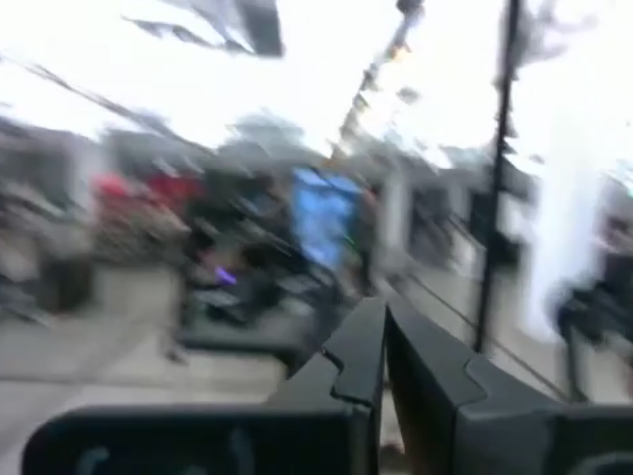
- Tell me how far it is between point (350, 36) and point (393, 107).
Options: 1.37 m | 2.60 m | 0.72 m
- 0.72 m
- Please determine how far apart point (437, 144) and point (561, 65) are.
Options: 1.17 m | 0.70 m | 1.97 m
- 1.17 m
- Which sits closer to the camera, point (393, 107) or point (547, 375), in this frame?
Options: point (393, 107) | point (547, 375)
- point (547, 375)
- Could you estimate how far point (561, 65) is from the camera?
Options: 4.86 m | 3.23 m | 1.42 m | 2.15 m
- 3.23 m
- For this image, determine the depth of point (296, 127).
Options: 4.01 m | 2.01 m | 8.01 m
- 4.01 m
